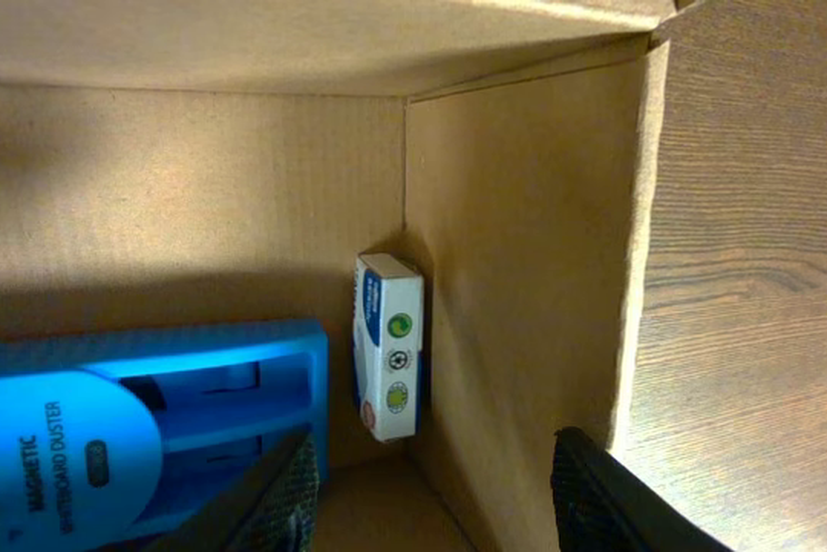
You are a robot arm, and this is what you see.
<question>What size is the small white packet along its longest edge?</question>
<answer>Approx. 56 mm.</answer>
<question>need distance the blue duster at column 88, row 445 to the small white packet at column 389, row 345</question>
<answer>Approx. 78 mm.</answer>
